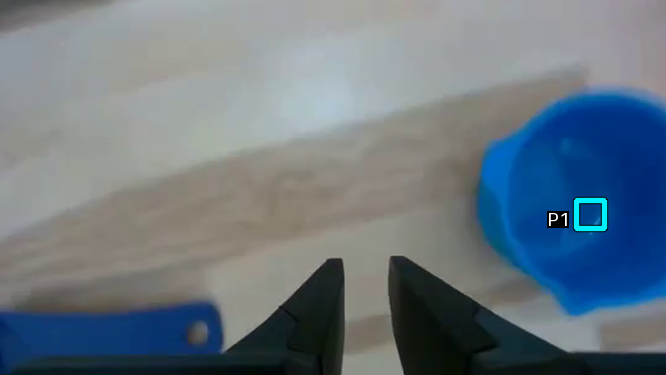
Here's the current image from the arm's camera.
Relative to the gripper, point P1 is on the right.
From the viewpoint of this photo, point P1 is 0.180 m away.
